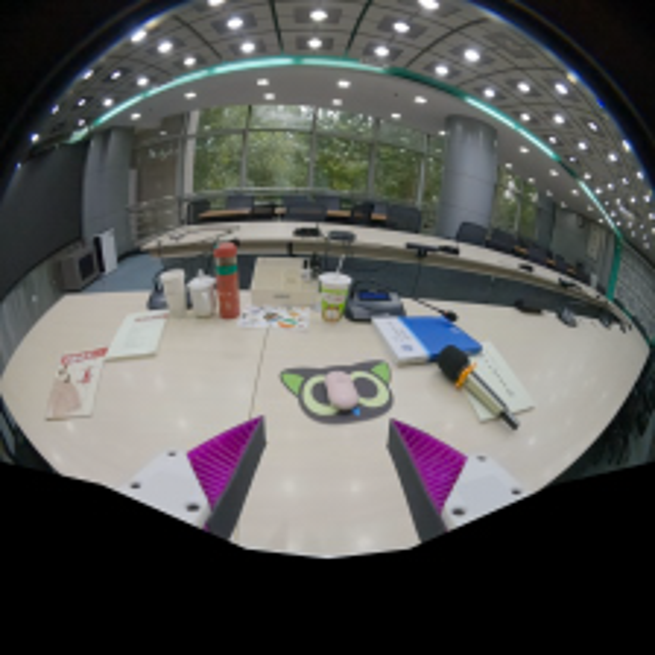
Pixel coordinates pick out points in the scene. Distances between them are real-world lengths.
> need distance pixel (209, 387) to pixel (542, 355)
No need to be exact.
1.1 m
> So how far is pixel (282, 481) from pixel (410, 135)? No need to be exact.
6.3 m
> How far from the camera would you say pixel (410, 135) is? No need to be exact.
4.3 m
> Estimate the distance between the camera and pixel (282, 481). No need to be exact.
0.3 m
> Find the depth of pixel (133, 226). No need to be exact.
4.0 m
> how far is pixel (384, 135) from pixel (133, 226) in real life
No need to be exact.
5.8 m
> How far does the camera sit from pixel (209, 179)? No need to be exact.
4.2 m
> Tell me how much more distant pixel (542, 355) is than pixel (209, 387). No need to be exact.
0.2 m
